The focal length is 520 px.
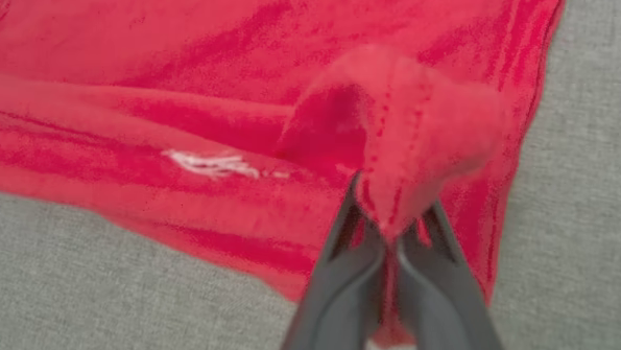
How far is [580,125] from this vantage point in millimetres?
173

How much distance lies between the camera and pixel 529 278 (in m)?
0.163

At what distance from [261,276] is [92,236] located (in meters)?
0.075

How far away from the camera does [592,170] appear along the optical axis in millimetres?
167

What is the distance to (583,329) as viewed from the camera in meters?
0.155

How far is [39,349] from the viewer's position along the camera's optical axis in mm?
210

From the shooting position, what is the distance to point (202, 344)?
0.624 ft

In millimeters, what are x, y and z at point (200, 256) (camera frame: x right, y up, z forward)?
(-40, -30, 198)

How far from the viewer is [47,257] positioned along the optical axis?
21.9cm

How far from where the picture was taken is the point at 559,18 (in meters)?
0.189

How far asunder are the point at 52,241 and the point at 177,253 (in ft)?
0.184

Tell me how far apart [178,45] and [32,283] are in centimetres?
11.3

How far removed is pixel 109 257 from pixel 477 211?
14.2cm

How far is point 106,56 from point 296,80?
91 mm

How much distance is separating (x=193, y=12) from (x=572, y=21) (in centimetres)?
16.3

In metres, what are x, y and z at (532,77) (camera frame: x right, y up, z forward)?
(0.084, 0.037, 0.181)

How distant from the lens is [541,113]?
0.179 metres

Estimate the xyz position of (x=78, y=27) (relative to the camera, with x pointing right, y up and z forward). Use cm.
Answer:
(-10.7, 6.9, 24.8)
